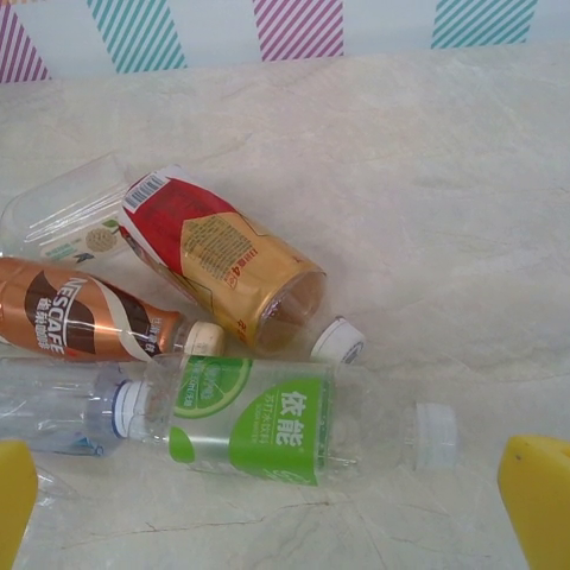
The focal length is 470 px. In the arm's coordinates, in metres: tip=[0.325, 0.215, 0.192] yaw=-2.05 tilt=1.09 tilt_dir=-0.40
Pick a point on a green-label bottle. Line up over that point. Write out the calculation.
Green-label bottle: at (252, 434)
Spot straight below the gripper: (319, 557)
Error right in the image ≈ -0.025 m
Error up in the image ≈ 0.046 m
Image right, in the arm's axes = (cos(yaw), sin(yaw)) = (cos(-2.05), sin(-2.05)) = (-0.461, -0.887)
Image up, in the arm's axes = (-sin(yaw), cos(yaw)) = (0.887, -0.461)
Move = error right × image right + error up × image up = -0.025 × (-0.461, -0.887) + 0.046 × (0.887, -0.461) = (0.052, 0.001) m
New position = tip + move = (0.325, 0.215) + (0.052, 0.001) = (0.377, 0.216) m
Length of the move = √(0.052² + 0.001²) = 0.052 m
Lined up to begin with (within 0.02 m)? 0.052 ≥ 0.02, so no
